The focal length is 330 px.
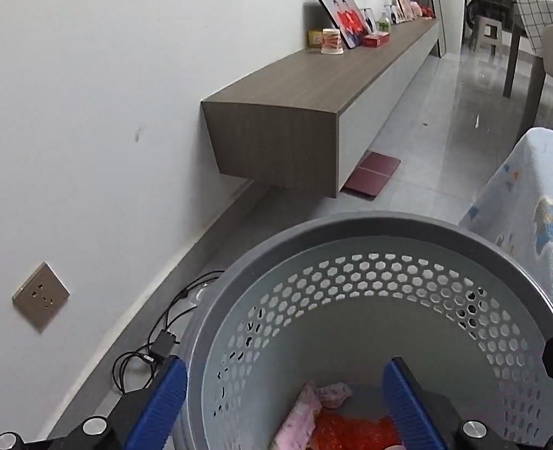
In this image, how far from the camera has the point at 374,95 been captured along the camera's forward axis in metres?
0.797

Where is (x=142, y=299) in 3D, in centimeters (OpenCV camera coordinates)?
(-29.8, 15.7, 68.5)

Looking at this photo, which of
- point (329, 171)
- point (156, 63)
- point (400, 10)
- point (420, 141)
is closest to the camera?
point (156, 63)

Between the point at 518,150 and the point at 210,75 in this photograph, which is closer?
the point at 518,150

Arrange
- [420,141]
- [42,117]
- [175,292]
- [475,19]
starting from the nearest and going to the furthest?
1. [42,117]
2. [175,292]
3. [420,141]
4. [475,19]

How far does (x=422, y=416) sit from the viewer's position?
73 millimetres

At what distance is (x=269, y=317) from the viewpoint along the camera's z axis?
0.264 m

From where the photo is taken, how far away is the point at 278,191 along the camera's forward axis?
106.6 centimetres

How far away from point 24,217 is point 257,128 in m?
0.486

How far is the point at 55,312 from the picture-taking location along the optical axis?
1.574 feet

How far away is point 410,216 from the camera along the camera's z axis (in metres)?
0.250

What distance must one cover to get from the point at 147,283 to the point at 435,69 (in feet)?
8.243

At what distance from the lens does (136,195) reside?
2.030ft

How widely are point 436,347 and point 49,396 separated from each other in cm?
66.7

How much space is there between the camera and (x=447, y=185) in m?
1.028

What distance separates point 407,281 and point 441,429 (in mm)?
226

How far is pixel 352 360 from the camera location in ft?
1.131

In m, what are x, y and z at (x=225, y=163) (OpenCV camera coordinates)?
(-0.125, -0.152, 0.806)

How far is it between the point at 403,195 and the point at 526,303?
0.849 metres

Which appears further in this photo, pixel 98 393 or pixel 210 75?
pixel 210 75

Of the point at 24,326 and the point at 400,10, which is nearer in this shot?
the point at 24,326

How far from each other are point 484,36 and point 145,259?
163.73 inches

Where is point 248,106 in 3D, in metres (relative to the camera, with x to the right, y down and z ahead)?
(-0.060, -0.250, 0.667)
